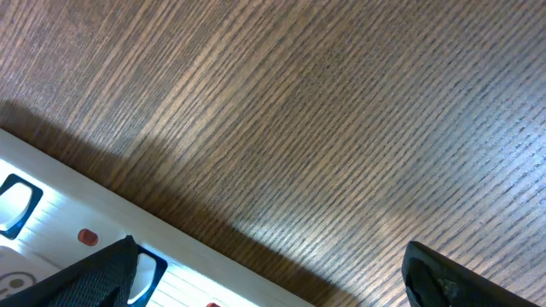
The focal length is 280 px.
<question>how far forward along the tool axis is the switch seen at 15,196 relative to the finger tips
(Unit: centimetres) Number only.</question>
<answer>1.5</answer>
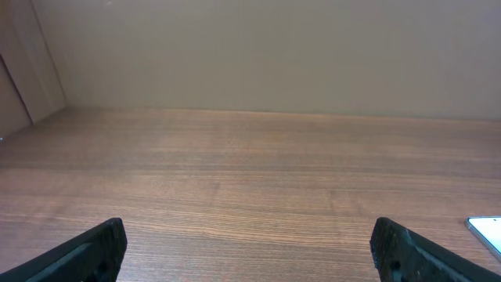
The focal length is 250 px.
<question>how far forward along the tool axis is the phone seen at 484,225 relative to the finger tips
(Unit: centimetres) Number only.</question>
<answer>15.9</answer>
